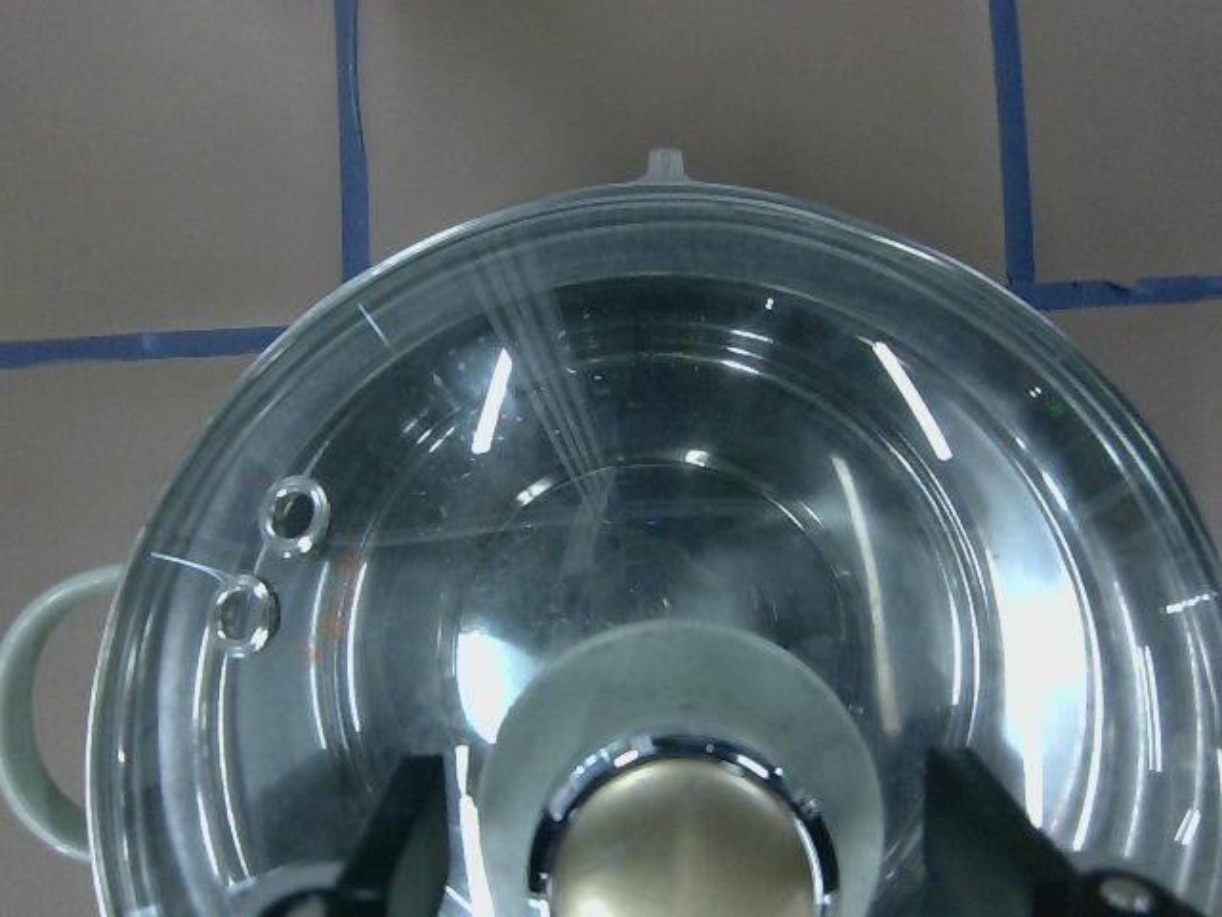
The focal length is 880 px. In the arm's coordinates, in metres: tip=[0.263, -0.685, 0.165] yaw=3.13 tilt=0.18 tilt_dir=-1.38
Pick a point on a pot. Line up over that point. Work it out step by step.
Pot: at (548, 619)
Going straight down, the gripper lands at: (682, 784)
Gap right in the picture ~ -0.031 m
Gap up in the picture ~ 0.024 m
Picture right, in the arm's axes = (cos(yaw), sin(yaw)) = (cos(3.13), sin(3.13)) = (-1.000, 0.012)
Picture up, in the arm's axes = (-sin(yaw), cos(yaw)) = (-0.012, -1.000)
Move = gap right * picture right + gap up * picture up = -0.031 * (-1.000, 0.012) + 0.024 * (-0.012, -1.000) = (0.031, -0.024) m
Target = tip + move = (0.263, -0.685) + (0.031, -0.024) = (0.294, -0.709) m
Length of the move = sqrt(0.031**2 + (-0.024)**2) = 0.039 m
Already lined up (within 0.02 m)? 0.039 >= 0.02, so no
